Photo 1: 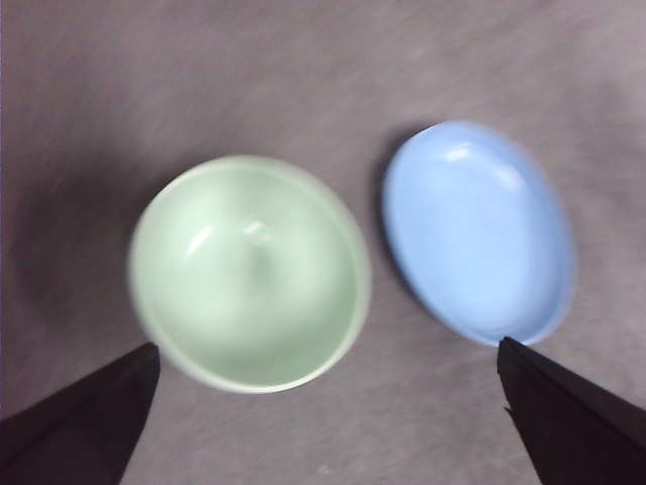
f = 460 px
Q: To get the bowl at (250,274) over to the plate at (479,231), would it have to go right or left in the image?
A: right
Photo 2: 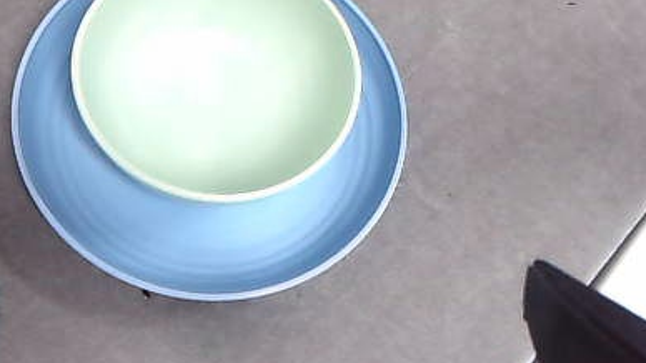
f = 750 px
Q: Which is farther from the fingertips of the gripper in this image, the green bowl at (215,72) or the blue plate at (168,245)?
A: the green bowl
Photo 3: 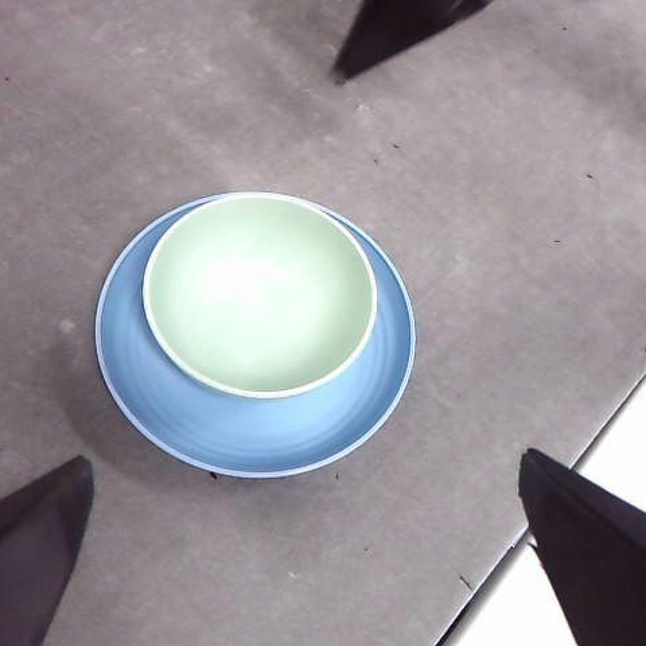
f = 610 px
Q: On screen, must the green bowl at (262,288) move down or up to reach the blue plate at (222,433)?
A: down
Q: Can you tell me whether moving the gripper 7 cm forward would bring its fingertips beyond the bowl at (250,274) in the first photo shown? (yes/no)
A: no
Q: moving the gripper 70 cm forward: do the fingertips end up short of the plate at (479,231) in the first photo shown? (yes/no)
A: no
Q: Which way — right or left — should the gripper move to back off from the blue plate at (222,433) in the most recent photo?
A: right
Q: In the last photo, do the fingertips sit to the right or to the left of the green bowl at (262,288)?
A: right
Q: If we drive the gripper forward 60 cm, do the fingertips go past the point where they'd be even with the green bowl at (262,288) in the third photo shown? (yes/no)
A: yes
